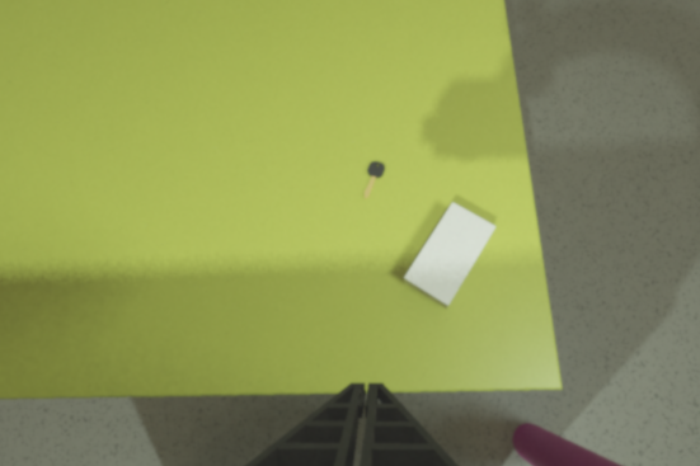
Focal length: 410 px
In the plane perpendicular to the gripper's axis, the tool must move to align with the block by seven centimetres right and zero centimetres up.
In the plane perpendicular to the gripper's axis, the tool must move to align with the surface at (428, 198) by five centimetres right and six centimetres up.
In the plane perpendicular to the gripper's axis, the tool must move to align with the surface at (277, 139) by fourteen centimetres left and thirteen centimetres up.
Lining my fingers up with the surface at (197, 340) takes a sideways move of twenty-one centimetres left.
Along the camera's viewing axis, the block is forty-four centimetres out.
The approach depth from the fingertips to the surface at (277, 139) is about forty centimetres.
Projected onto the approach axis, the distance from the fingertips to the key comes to thirty-seven centimetres.
